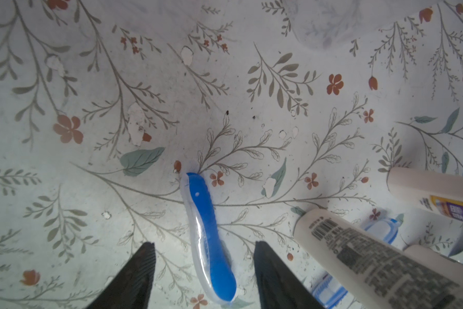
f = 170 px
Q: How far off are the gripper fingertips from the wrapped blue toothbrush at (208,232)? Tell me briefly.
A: That's about 0.037 m.
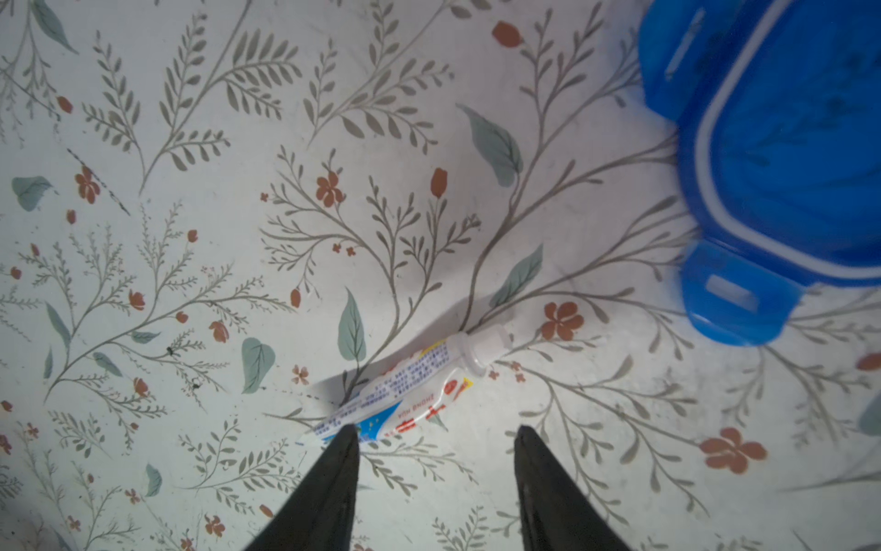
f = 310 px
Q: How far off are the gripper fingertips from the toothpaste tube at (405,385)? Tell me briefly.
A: That's about 0.037 m.
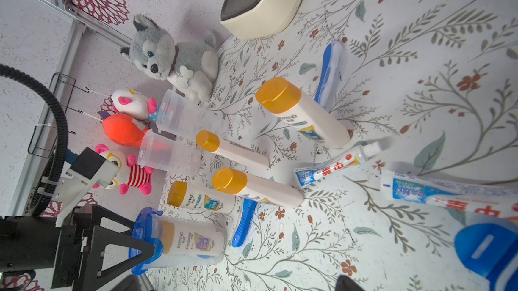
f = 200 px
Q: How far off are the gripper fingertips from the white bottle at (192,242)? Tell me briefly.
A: That's about 0.249 m.
